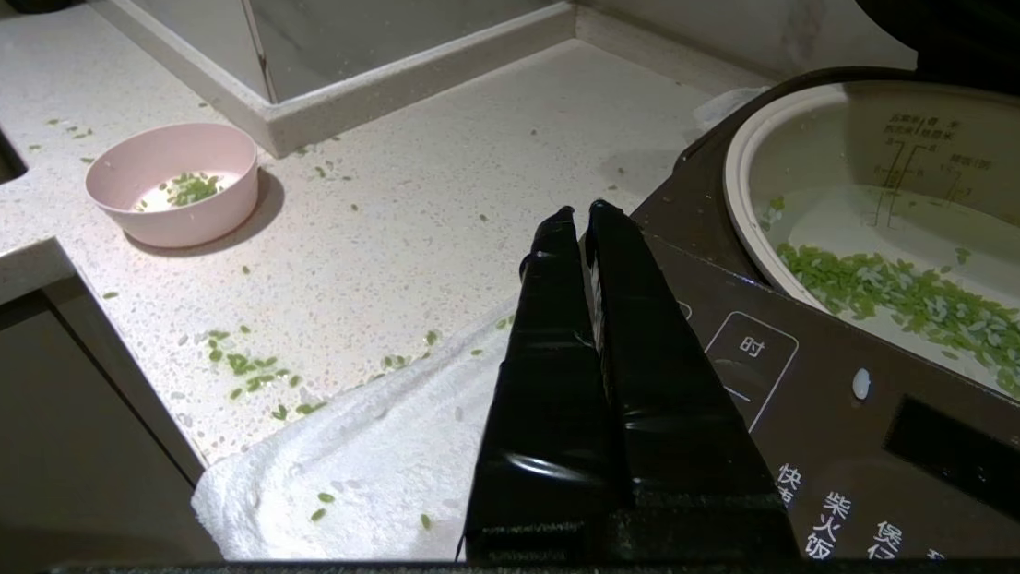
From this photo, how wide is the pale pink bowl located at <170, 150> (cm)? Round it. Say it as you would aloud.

Twelve centimetres

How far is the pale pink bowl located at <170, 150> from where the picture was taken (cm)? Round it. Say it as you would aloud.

Forty-nine centimetres

